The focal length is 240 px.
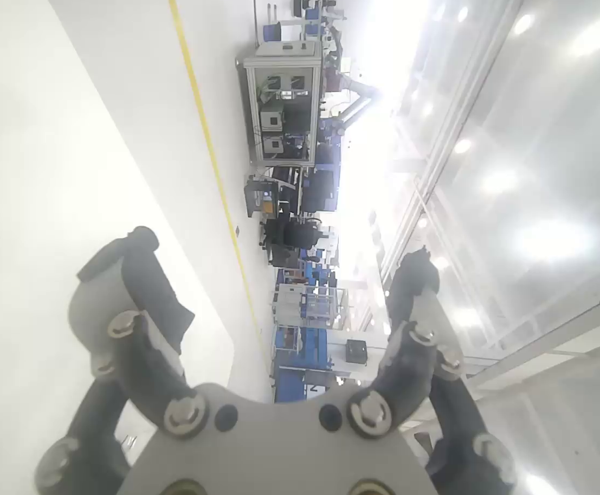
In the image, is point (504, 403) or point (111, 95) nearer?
point (111, 95)

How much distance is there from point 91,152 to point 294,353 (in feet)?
19.953

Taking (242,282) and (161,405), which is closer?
(161,405)

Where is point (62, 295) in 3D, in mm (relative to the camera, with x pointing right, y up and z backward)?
(-257, -51, -243)

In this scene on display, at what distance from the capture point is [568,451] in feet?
13.078

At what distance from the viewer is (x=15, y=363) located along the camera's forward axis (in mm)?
203

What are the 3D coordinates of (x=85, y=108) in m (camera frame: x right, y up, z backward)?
(-0.246, 0.159, -0.259)

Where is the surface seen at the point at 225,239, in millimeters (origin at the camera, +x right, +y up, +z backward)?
(-824, 88, -2564)

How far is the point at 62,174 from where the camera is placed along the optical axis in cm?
23.6

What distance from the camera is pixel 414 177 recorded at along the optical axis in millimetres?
7272

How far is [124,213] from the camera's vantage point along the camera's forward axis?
1.071 ft

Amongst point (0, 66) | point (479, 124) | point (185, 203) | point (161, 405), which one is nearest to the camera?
point (161, 405)

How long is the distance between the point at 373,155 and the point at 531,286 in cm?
449.7

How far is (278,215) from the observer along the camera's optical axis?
396.6 cm

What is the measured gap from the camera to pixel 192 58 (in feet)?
5.538

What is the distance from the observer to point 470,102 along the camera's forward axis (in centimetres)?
601.7

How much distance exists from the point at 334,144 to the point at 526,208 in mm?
3946

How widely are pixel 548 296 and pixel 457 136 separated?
416.5cm

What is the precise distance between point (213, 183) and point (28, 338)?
216.4cm

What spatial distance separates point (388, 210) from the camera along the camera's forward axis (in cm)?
760.8

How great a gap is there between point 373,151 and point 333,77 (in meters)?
4.311

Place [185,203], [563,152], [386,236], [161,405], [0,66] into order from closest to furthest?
[161,405] → [0,66] → [185,203] → [563,152] → [386,236]
